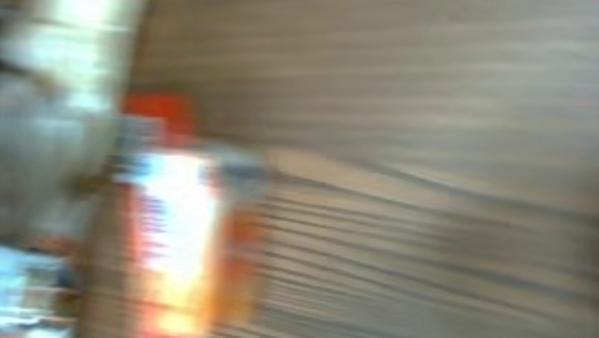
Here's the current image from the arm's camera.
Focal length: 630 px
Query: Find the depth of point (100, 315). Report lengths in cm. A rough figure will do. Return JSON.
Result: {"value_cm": 32}
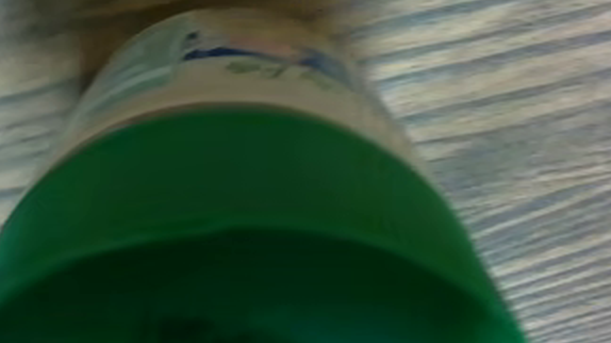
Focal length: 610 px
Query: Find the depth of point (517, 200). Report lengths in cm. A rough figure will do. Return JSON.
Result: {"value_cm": 15}
